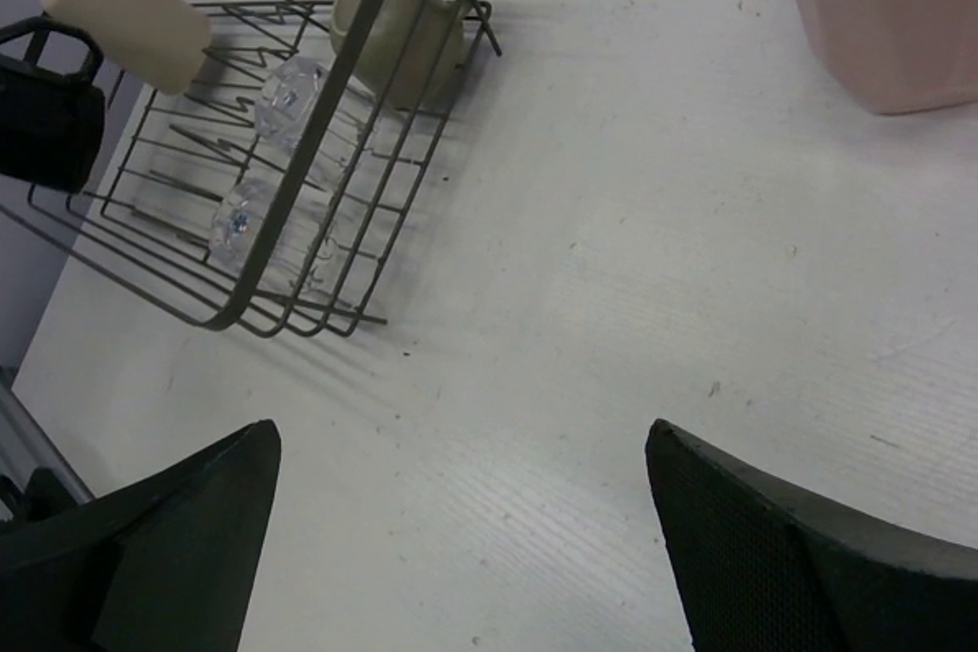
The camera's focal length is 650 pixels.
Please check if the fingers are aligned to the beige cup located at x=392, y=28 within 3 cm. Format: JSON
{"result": false}

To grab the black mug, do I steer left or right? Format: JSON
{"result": "left"}

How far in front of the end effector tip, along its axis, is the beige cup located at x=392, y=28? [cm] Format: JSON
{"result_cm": 25.8}

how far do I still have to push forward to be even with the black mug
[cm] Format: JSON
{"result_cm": 30.1}

